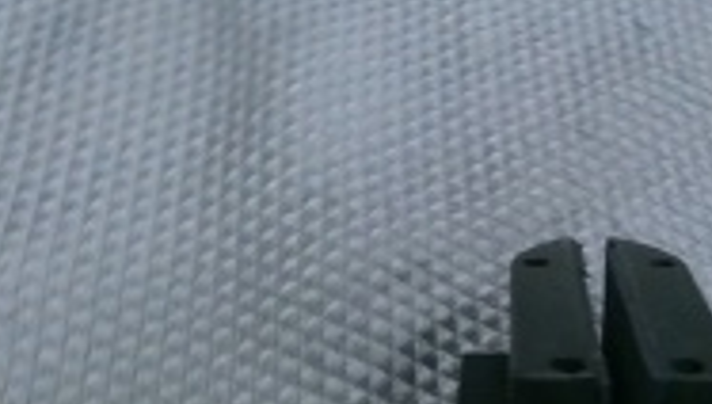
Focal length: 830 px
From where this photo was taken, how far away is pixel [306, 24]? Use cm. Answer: 14.2 cm
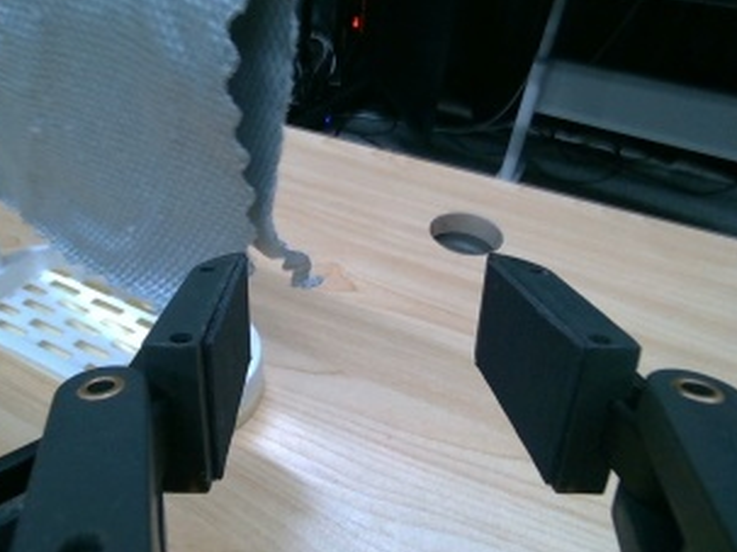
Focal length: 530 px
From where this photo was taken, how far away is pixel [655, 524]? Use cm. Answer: 6.8 cm
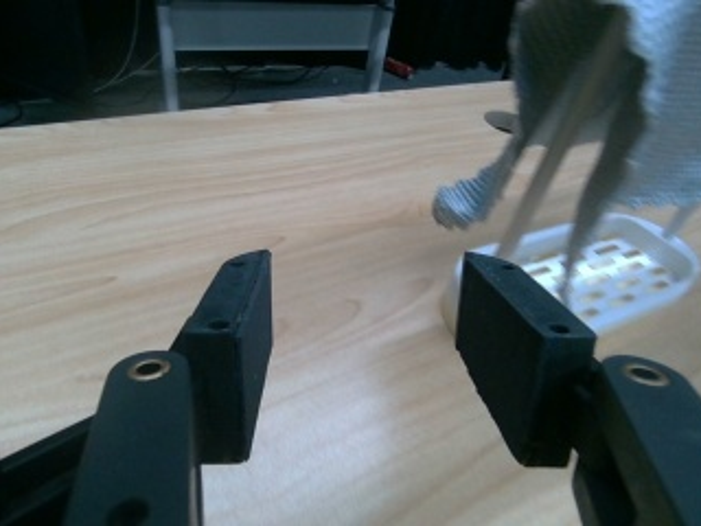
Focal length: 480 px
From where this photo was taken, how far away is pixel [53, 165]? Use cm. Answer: 30.6 cm
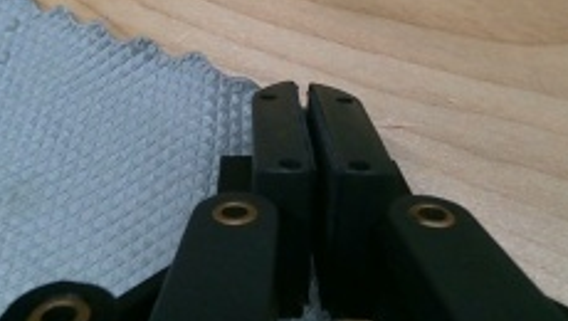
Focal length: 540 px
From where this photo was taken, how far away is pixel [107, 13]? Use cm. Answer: 13.2 cm
